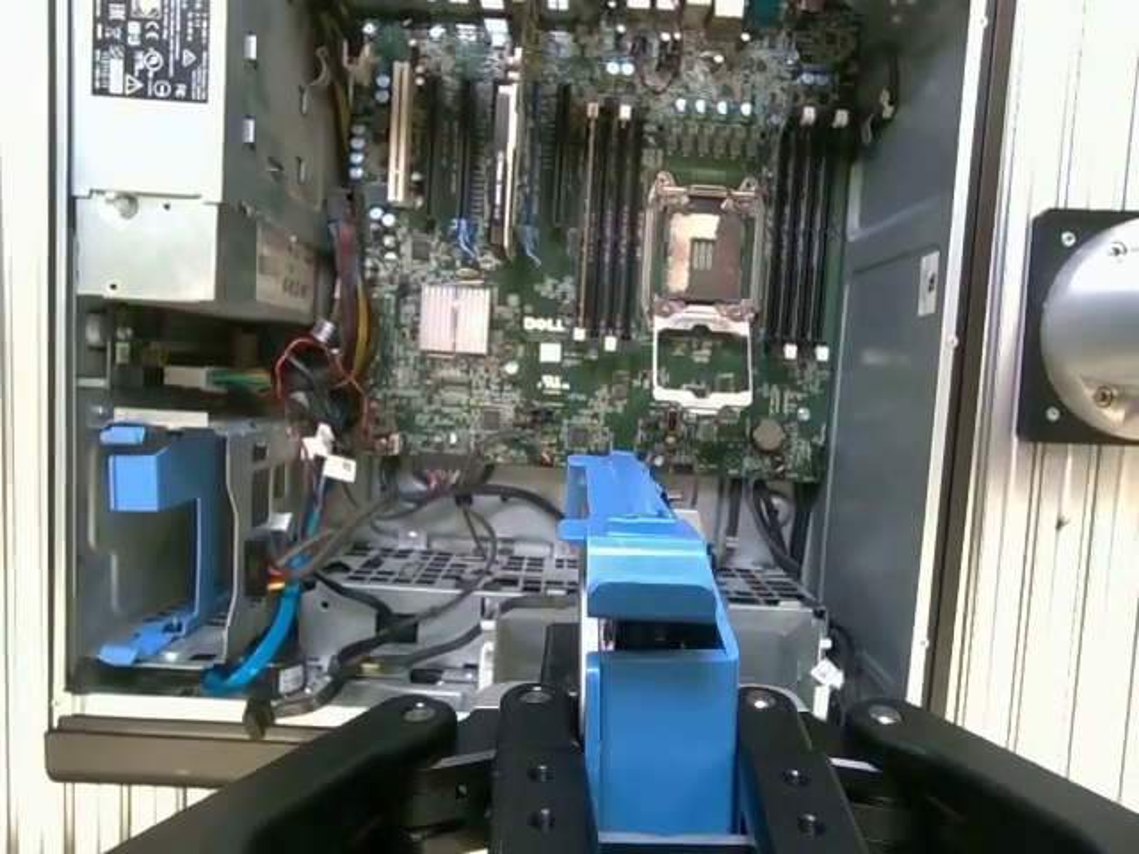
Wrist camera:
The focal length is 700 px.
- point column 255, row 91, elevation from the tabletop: 12cm.
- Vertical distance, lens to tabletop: 47cm.
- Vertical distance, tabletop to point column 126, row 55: 15cm.
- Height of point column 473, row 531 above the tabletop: 0cm.
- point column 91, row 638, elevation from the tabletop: 13cm.
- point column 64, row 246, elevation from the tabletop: 15cm.
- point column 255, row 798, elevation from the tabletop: 39cm.
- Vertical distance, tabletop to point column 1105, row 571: 0cm.
